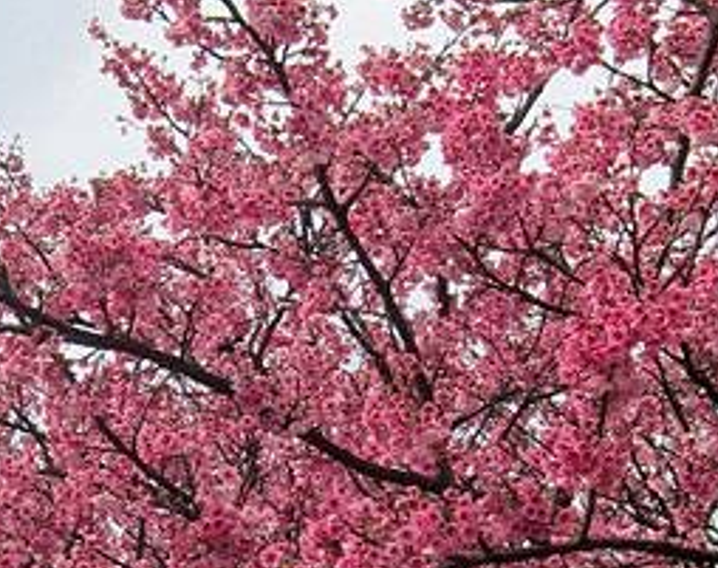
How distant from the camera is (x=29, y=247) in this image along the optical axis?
5.40 m

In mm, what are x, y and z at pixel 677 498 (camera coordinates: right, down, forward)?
(1190, 805, 5207)

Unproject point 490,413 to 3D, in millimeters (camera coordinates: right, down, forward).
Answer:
(479, 476, 5082)

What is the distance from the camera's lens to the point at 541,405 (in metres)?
5.35

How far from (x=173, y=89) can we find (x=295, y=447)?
6.14ft

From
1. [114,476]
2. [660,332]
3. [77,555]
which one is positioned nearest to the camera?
[660,332]

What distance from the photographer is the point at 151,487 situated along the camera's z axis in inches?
212

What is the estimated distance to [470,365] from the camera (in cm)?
533

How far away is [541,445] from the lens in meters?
4.40

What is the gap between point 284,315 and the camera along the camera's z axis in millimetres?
5683

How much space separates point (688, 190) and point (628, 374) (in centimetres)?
91

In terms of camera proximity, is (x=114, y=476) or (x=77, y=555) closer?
(x=77, y=555)

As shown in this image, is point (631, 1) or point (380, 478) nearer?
point (380, 478)

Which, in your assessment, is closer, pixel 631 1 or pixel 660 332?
pixel 660 332

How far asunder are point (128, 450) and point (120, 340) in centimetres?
40

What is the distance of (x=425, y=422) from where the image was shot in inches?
171

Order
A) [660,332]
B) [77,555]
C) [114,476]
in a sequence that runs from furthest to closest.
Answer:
[114,476], [77,555], [660,332]

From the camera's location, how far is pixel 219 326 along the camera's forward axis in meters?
5.40

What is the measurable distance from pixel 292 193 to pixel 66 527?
147 centimetres

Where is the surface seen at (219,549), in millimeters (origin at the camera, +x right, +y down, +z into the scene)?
(-455, 861, 4456)

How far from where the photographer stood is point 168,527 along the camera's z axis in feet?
16.3

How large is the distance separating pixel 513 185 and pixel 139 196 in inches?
77.3

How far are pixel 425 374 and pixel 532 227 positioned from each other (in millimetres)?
636
